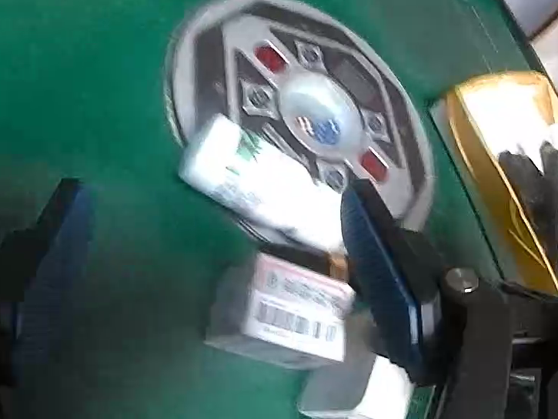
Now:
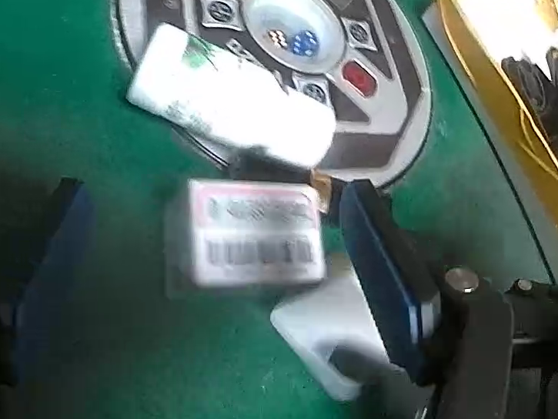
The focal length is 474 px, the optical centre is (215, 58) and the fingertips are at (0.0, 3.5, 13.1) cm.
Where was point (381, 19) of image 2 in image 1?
[394, 111]
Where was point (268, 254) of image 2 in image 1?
[297, 325]
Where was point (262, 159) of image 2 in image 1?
[291, 239]
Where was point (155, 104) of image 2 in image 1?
[205, 184]
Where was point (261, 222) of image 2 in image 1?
[292, 297]
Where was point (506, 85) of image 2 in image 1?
[500, 178]
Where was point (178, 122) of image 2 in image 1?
[224, 202]
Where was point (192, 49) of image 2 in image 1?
[244, 145]
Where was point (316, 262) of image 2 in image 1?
[338, 343]
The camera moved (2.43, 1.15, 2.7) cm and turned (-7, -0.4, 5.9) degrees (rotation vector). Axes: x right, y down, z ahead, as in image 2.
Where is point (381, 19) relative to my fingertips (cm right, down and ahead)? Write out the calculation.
Match in image 1: (394, 111)
Lens distortion: too large to triangulate
Depth ~ 29.6 cm
Right of the camera ~ 10.8 cm
Down from the camera ~ -2.5 cm
From the fingertips = (right, down, depth) - fingertips = (10.8, -2.5, 29.6) - (0.0, 3.5, 13.1) = (10.8, -6.0, 16.5) cm
If I closed now, would that point be between the fingertips? no
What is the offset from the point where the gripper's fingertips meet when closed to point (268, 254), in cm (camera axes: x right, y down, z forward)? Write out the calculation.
Match in image 1: (297, 325)
Lens distortion: too large to triangulate
Depth ~ 14.3 cm
Right of the camera ~ 1.7 cm
Down from the camera ~ 6.3 cm
From the fingertips = (right, down, depth) - fingertips = (1.7, 6.3, 14.3) - (0.0, 3.5, 13.1) = (1.7, 2.8, 1.2) cm
If I closed now, would that point be between the fingertips? no
